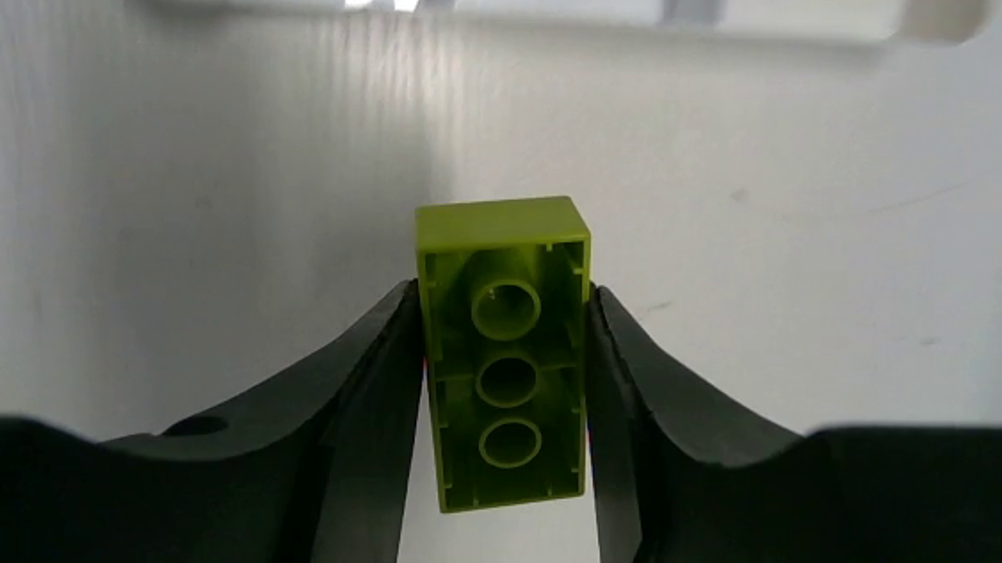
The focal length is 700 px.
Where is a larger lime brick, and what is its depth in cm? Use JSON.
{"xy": [502, 266], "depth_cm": 12.9}
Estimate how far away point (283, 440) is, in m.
0.068
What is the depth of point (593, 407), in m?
0.121
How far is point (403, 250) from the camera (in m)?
0.228
